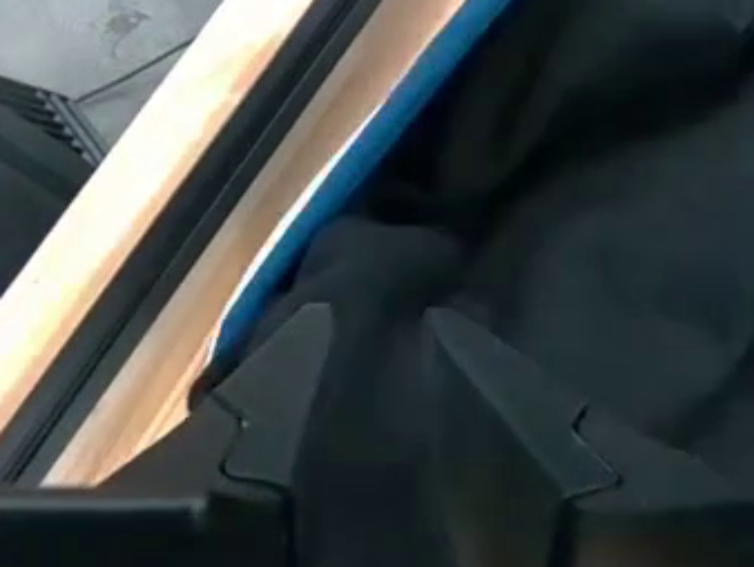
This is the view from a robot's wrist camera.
What planar nudge makes the fingers point straight at the black cloth at (668, 202), in mm? Answer: Right by 70 mm / up by 5 mm.
Along the approach axis only, how far from the fingertips to the black cloth at (668, 202), in mm? Answer: Approx. 60 mm.
